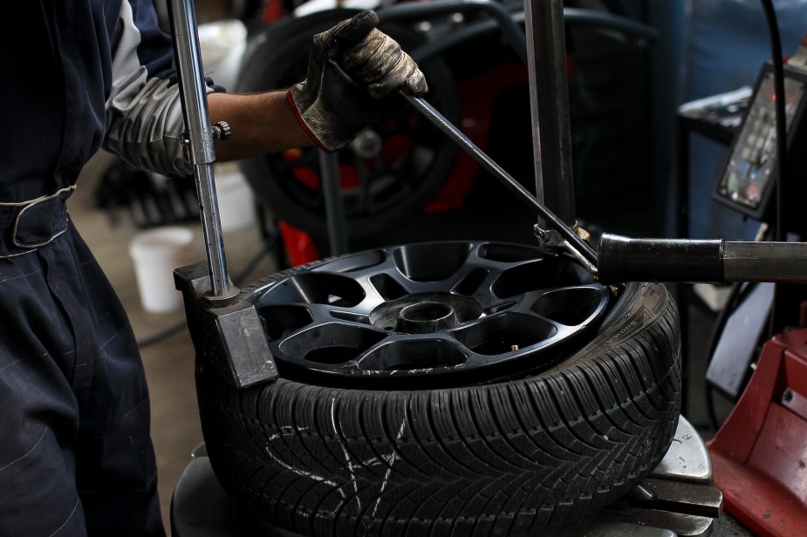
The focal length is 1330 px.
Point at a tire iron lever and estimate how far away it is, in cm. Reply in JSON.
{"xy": [509, 182], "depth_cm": 184.9}
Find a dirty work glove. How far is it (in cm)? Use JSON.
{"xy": [351, 81], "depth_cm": 190.9}
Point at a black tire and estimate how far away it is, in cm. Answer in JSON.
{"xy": [370, 173], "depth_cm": 336.8}
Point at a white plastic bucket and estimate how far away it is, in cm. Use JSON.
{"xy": [160, 265], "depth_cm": 392.3}
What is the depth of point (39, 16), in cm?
188.4
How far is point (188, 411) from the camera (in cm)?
341.1
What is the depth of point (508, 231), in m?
3.567
